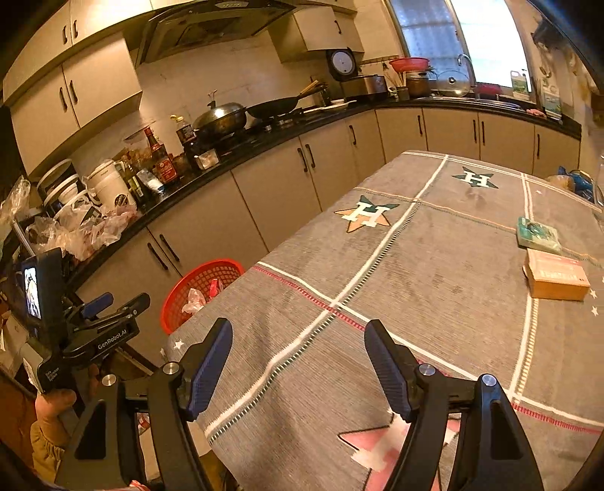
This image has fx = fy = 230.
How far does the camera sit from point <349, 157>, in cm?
Approx. 127.8 cm.
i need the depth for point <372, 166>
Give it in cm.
Approx. 145.4 cm.
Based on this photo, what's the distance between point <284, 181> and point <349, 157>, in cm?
Approx. 51.1 cm.
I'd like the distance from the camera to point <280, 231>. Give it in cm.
Approx. 111.9 cm.
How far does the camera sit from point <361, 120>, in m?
Approx. 1.249 m.
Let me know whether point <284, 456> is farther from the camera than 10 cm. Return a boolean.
True
